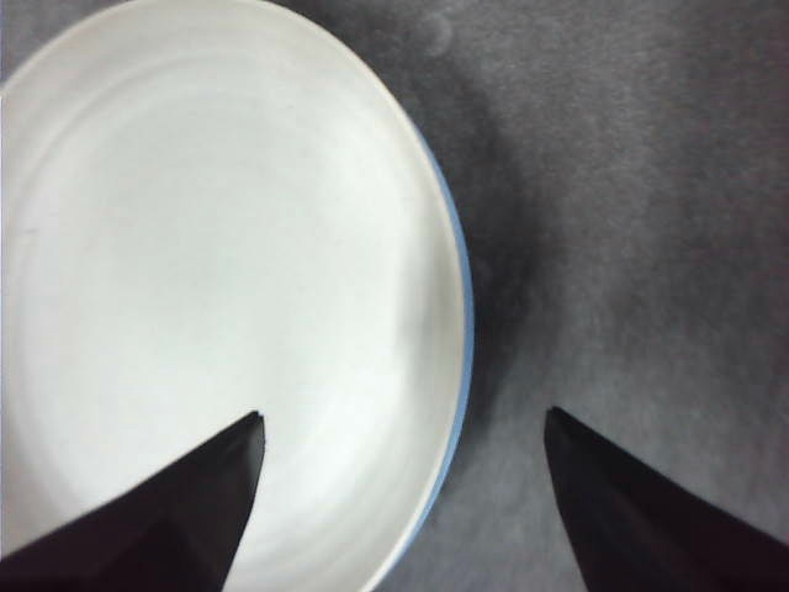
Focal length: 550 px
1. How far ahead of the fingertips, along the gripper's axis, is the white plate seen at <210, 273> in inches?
3.4 inches
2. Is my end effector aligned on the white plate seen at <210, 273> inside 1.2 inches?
No
